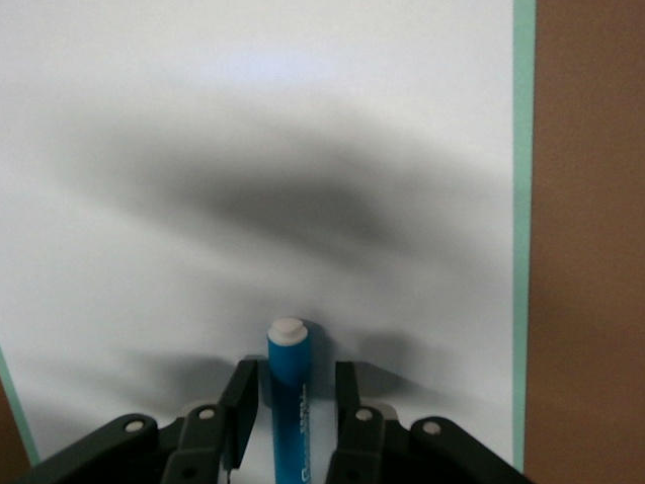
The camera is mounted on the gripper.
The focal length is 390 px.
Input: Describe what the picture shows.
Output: A blue marker with a whitish tip stands between two black gripper fingers over a white surface edged with green tape, with brown surface beyond it.
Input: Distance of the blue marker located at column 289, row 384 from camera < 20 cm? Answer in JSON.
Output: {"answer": true}
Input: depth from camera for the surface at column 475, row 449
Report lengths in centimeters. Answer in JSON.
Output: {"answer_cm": 10.0}
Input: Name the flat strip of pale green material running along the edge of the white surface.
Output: It looks like a strip of green tape.
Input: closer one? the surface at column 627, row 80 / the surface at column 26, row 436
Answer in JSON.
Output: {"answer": "surface at column 627, row 80"}
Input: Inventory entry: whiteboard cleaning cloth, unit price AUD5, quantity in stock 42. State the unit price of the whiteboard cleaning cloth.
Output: The unit price of the whiteboard cleaning cloth is AUD5.
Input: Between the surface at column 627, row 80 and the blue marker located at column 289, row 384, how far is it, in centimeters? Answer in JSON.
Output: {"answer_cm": 16.4}
